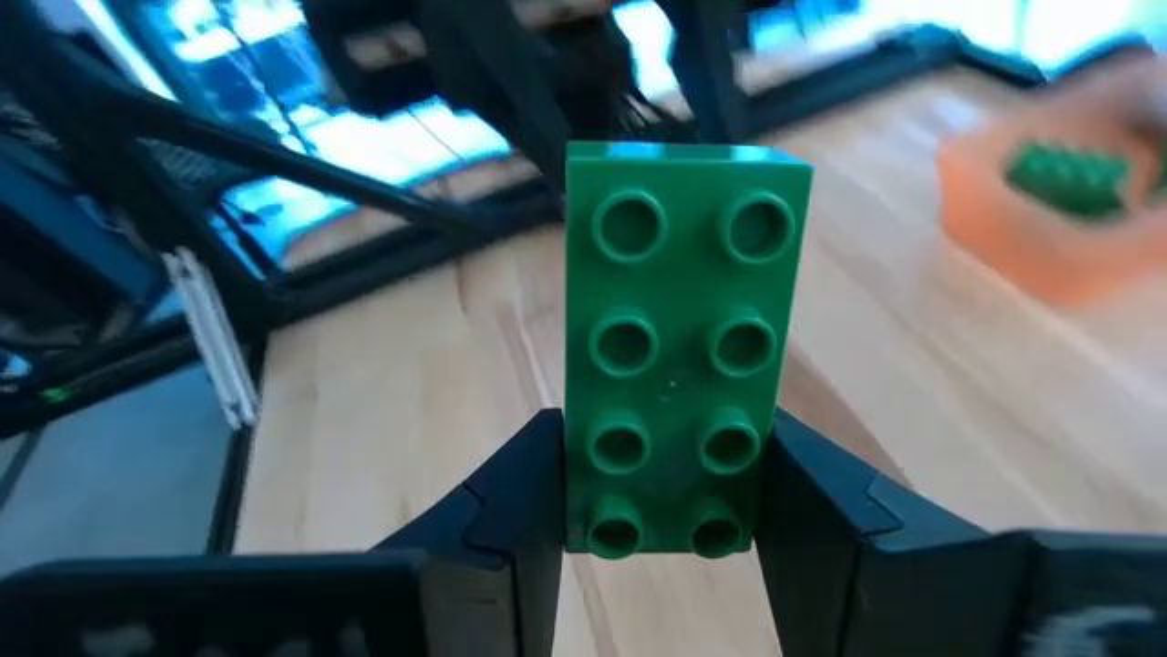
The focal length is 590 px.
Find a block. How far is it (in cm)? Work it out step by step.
Location: (686, 212)
Opposite edges: (567, 349), (782, 352)
Size in pixels = √((782 - 567)² + (352 - 349)²) = 215 px
Real size ≈ 3.0 cm
Depth = focal length · real size / size in pixels = 590 · 3.0 / 215 = 8.2 cm
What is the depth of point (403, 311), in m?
0.530
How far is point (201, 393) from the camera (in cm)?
52.1
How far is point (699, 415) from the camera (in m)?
0.089
